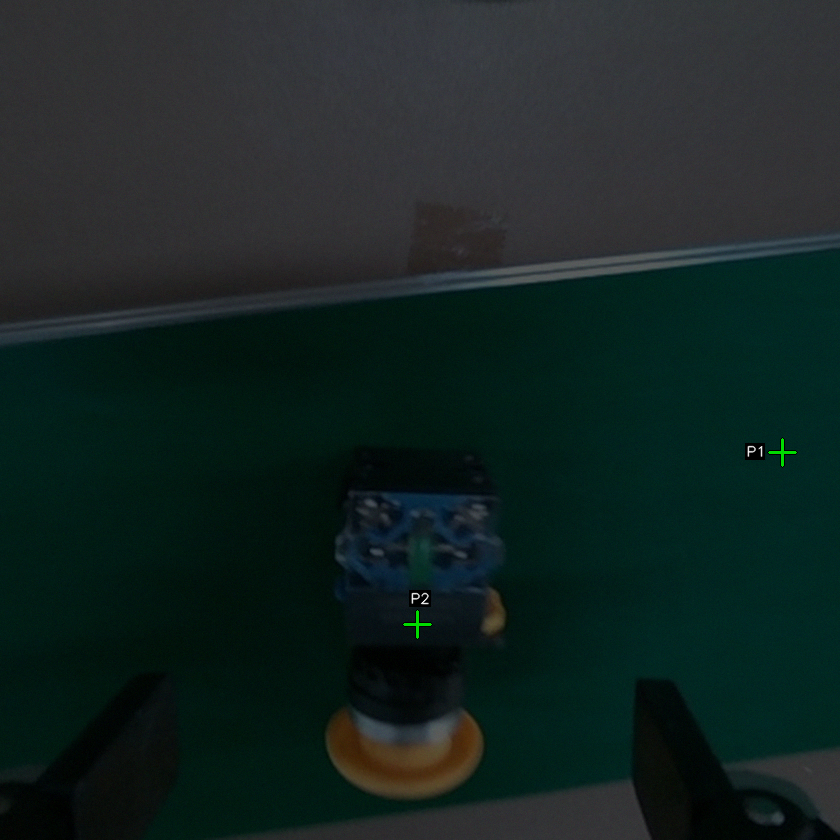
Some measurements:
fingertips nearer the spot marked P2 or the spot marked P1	The spot marked P2
